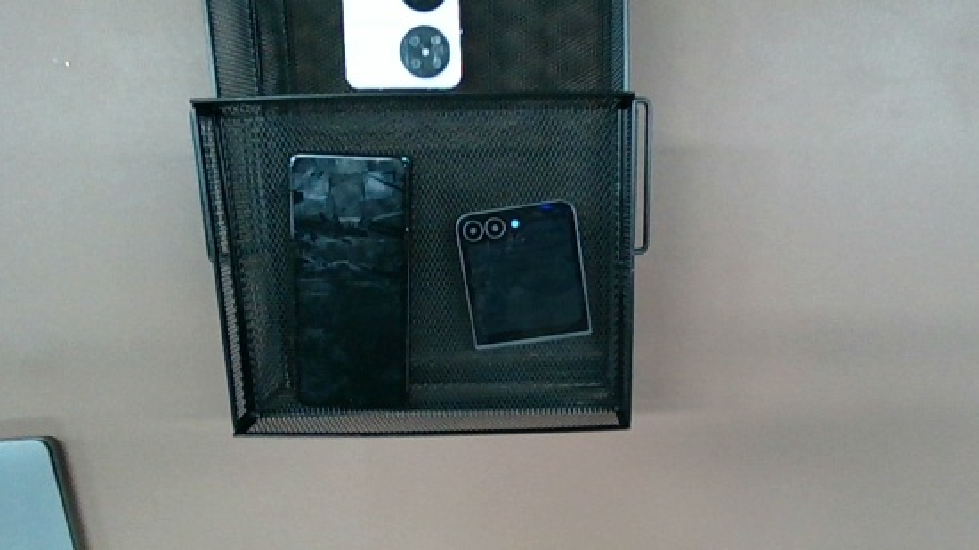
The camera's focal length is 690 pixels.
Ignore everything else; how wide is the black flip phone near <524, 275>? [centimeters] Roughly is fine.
Around 7 cm across.
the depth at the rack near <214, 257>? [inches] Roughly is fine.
Maybe 16 in.
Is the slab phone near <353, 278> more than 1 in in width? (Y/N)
Y
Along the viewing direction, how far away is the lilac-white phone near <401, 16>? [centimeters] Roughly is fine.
Approximately 43 cm.
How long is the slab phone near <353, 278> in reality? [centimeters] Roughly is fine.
About 15 cm, I think.
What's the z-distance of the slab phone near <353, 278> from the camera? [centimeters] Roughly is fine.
It's roughly 41 cm from the lens.
